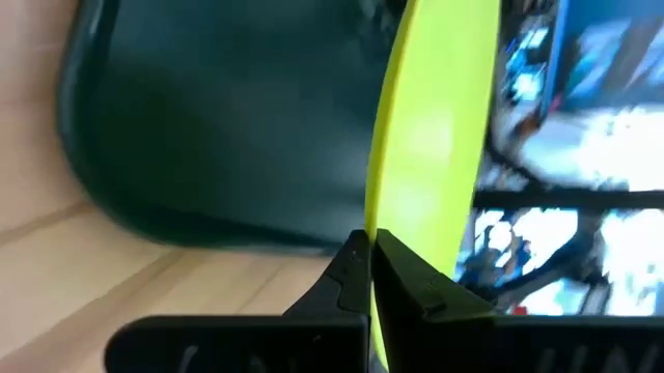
(1) Which has more distance from the camera: pixel [79, 300] or pixel [231, 17]?
Solution: Of pixel [231, 17] and pixel [79, 300], the camera is farther from pixel [231, 17].
(2) Which has more distance from the camera: pixel [238, 112] or pixel [561, 190]?
Solution: Of pixel [561, 190] and pixel [238, 112], the camera is farther from pixel [561, 190].
(3) Which has more distance from the camera: pixel [208, 31] or pixel [580, 197]?
Solution: Of pixel [580, 197] and pixel [208, 31], the camera is farther from pixel [580, 197].
(4) If I'm looking through this camera, how far away is pixel [297, 247]? Roughly is fine.
Solution: Pixel [297, 247] sits 34 centimeters from the camera.
(5) Distance from pixel [561, 190] to pixel [297, 247]? Roughly is fine.
Solution: The vector from pixel [297, 247] to pixel [561, 190] has a length of 46 centimeters.
(6) What's the distance between pixel [231, 17] and pixel [79, 300]? Roughly is fine.
Solution: The vector from pixel [231, 17] to pixel [79, 300] has a length of 22 centimeters.
(7) Let me check the distance from pixel [580, 197] to pixel [238, 112]. Roughly is fine.
Solution: The Euclidean distance from pixel [580, 197] to pixel [238, 112] measures 54 centimeters.
